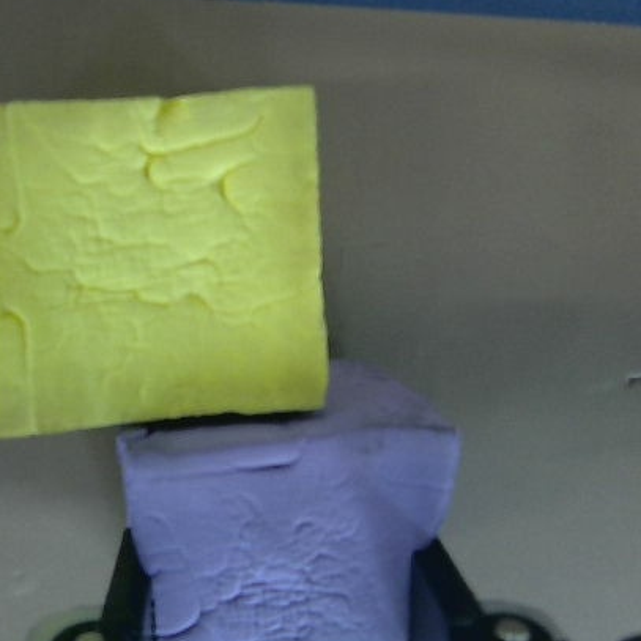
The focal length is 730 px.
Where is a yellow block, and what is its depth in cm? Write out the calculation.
Pixel: (148, 224)
Edge pixels: (139, 98), (157, 417)
Apparent span = sqrt((157 - 139)^2 + (417 - 98)^2) = 320 px
Real span ≈ 5.7 cm
Depth = focal length * real span / apparent span = 730 * 5.7 / 320 = 13.0 cm
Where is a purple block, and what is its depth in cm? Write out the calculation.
Pixel: (279, 531)
Edge pixels: (129, 521), (441, 521)
Apparent span = 441 - 129 = 312 px
Real span ≈ 5.9 cm
Depth = focal length * real span / apparent span = 730 * 5.9 / 312 = 13.8 cm
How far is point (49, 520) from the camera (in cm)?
19.2
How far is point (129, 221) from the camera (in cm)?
12.9
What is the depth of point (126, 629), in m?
0.117
